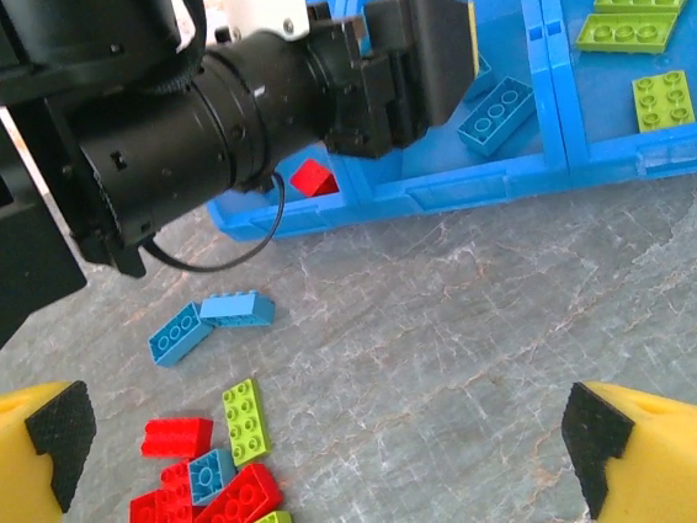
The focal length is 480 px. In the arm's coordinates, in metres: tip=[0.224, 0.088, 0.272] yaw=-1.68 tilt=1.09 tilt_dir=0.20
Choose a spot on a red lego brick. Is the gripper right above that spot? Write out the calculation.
Red lego brick: pixel (170, 437)
Where the gripper would land: (550, 478)
Offset right in the image ≈ -0.302 m
Offset up in the image ≈ 0.041 m
Image right, in the arm's axes = (cos(yaw), sin(yaw)) = (cos(-1.68), sin(-1.68)) = (-0.109, -0.994)
Image up, in the arm's axes = (-sin(yaw), cos(yaw)) = (0.994, -0.109)
Move = offset right · image right + offset up · image up = -0.302 · (-0.109, -0.994) + 0.041 · (0.994, -0.109) = (0.074, 0.296) m
Target = tip + move = (0.224, 0.088) + (0.074, 0.296) = (0.298, 0.384) m
Length of the move = √(0.074² + 0.296²) = 0.305 m
Lined up (within 0.02 m)? 0.305 ≥ 0.02, so no
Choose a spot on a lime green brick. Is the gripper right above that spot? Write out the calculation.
Lime green brick: pixel (663, 103)
Where the gripper would land: (550, 478)
Offset right in the image ≈ 0.131 m
Offset up in the image ≈ 0.228 m
Image right, in the arm's axes = (cos(yaw), sin(yaw)) = (cos(-1.68), sin(-1.68)) = (-0.109, -0.994)
Image up, in the arm's axes = (-sin(yaw), cos(yaw)) = (0.994, -0.109)
Move = offset right · image right + offset up · image up = 0.131 · (-0.109, -0.994) + 0.228 · (0.994, -0.109) = (0.212, -0.155) m
Target = tip + move = (0.224, 0.088) + (0.212, -0.155) = (0.436, -0.067) m
Length of the move = √(0.212² + (-0.155)²) = 0.263 m
Lined up (within 0.02 m)? 0.263 ≥ 0.02, so no
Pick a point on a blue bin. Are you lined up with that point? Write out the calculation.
Blue bin: pixel (606, 147)
Where the gripper would land: (550, 478)
Offset right in the image ≈ 0.085 m
Offset up in the image ≈ 0.182 m
Image right, in the arm's axes = (cos(yaw), sin(yaw)) = (cos(-1.68), sin(-1.68)) = (-0.109, -0.994)
Image up, in the arm's axes = (-sin(yaw), cos(yaw)) = (0.994, -0.109)
Move = offset right · image right + offset up · image up = 0.085 · (-0.109, -0.994) + 0.182 · (0.994, -0.109) = (0.172, -0.104) m
Target = tip + move = (0.224, 0.088) + (0.172, -0.104) = (0.396, -0.016) m
Length of the move = √(0.172² + (-0.104)²) = 0.201 m
Lined up (within 0.02 m)? 0.201 ≥ 0.02, so no
